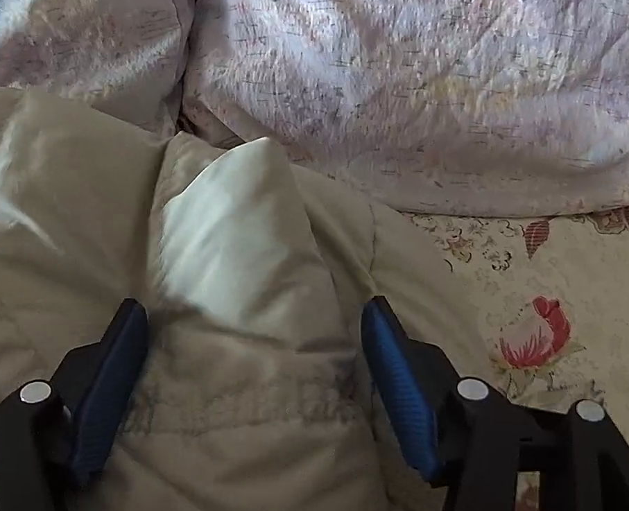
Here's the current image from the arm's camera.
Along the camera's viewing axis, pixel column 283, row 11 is 20.4 cm out.
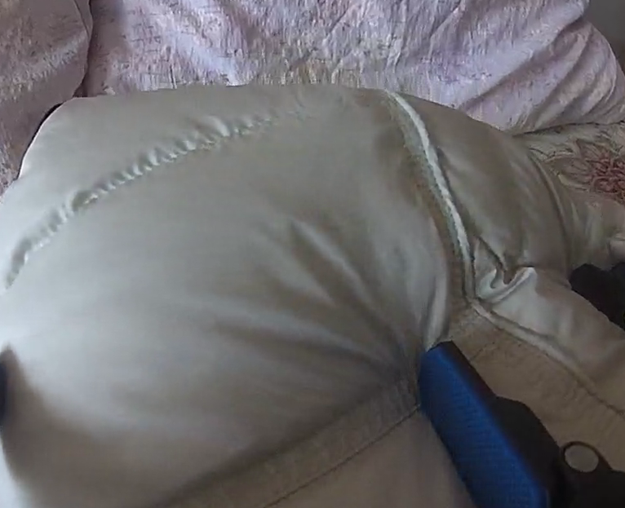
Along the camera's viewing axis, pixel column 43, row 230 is 11.3 cm out.
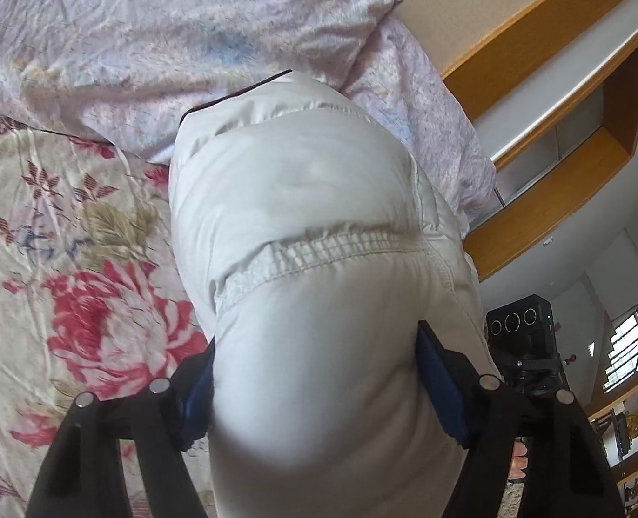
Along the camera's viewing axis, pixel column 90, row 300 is 14.9 cm out.
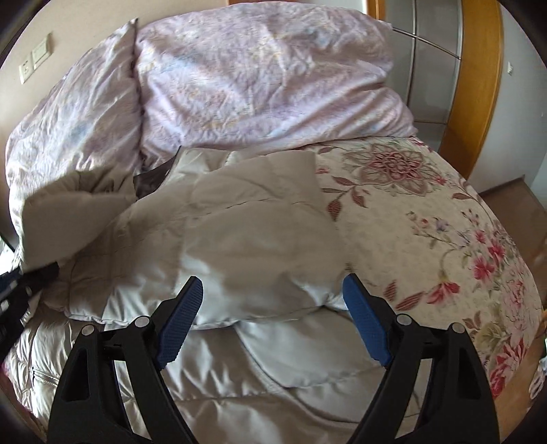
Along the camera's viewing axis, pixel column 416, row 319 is 15.2 cm out.
